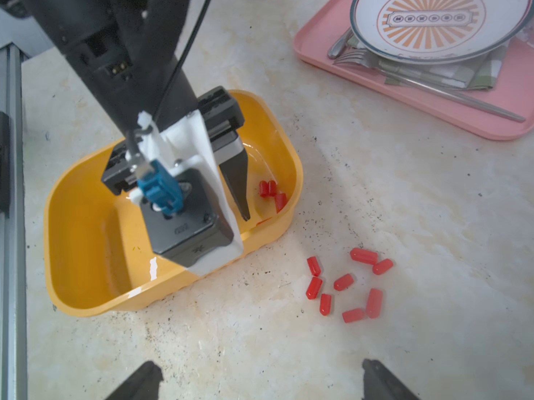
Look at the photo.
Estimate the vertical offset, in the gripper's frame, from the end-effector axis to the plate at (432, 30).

Up by 6.1 in

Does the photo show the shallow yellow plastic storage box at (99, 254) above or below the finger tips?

Above

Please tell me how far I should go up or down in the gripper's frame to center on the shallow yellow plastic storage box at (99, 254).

Down by 2.4 in

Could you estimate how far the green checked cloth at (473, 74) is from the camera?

10.8 in

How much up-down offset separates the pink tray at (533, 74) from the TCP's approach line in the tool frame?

Up by 4.2 in

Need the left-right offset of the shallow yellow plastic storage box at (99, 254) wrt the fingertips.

Left by 7.3 in

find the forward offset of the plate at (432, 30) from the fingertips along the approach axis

12.1 in

